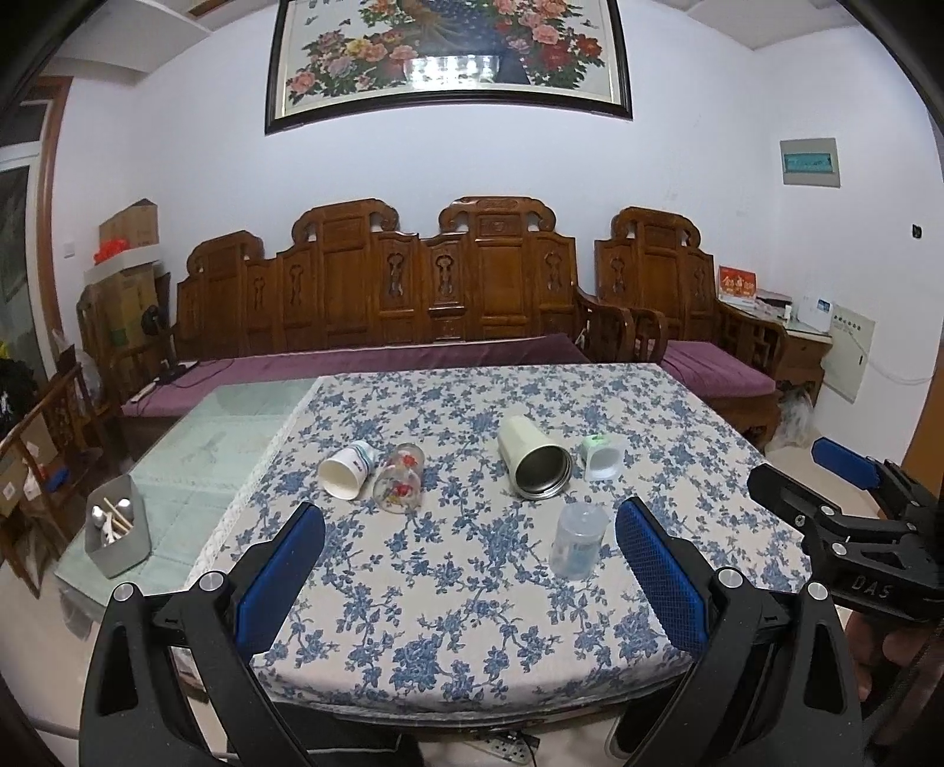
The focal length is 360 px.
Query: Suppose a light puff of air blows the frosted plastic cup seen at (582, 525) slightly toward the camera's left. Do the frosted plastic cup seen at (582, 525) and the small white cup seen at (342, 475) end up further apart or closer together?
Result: closer together
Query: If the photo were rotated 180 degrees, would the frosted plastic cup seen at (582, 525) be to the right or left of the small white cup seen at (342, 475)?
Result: left
